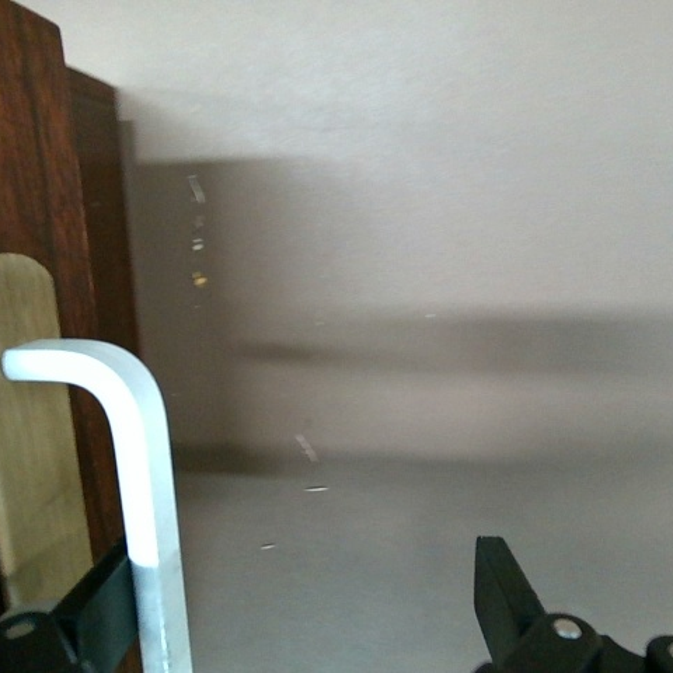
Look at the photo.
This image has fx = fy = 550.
end effector tip to the white handle @ (101,368) distance	8.4 centimeters
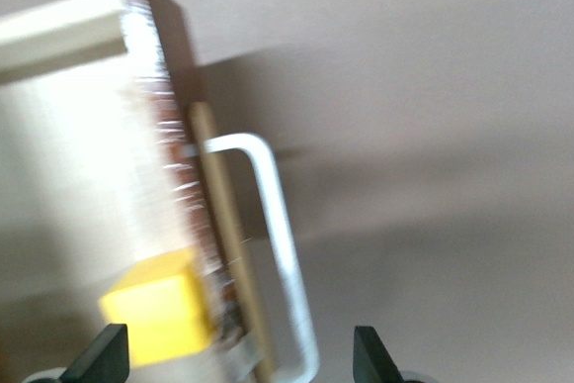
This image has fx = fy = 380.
end effector tip to the handle @ (289,380) distance	9.4 centimeters
